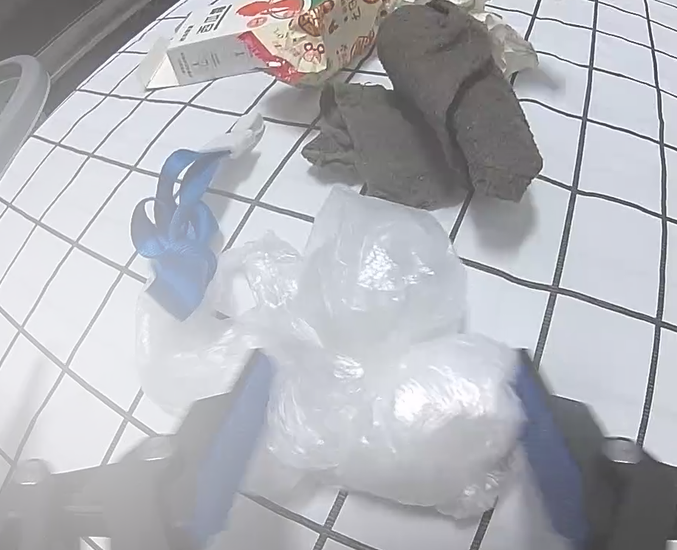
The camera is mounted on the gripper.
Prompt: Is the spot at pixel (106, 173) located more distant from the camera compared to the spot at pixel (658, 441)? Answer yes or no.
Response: yes

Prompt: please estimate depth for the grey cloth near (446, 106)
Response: 13.1 centimeters

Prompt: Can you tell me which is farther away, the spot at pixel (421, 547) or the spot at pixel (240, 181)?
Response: the spot at pixel (240, 181)

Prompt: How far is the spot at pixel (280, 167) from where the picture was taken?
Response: 18.7 centimeters

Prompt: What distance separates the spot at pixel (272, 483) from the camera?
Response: 11.5 centimeters

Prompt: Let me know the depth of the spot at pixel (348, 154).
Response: 16.9 centimeters

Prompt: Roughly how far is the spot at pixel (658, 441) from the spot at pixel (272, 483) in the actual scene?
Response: 11.4 centimeters

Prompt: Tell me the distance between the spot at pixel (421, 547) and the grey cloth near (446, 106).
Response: 12.9 centimeters

